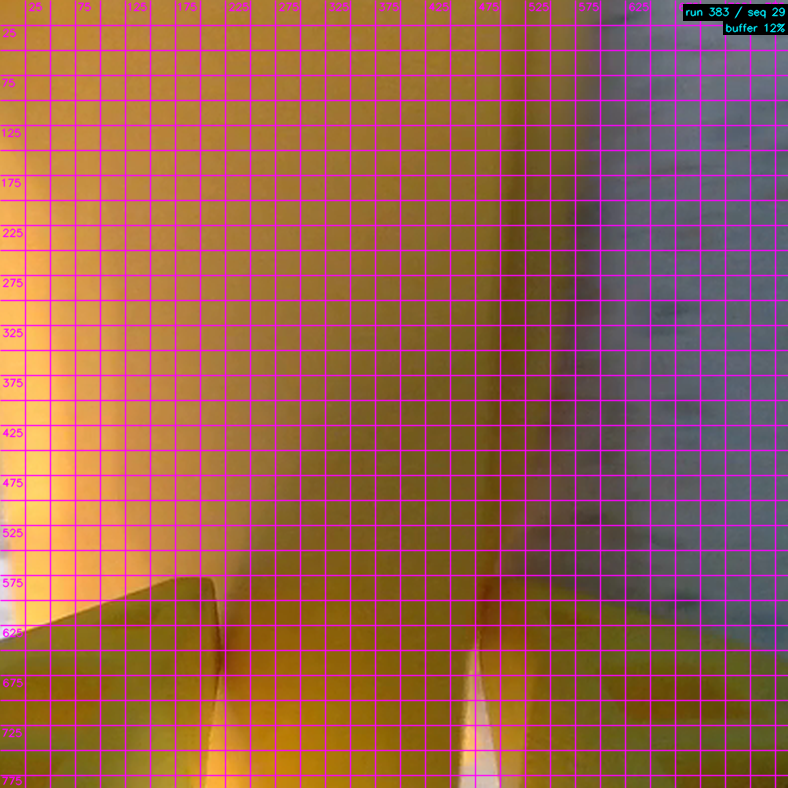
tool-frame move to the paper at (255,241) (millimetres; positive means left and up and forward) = [12, 37, 29]
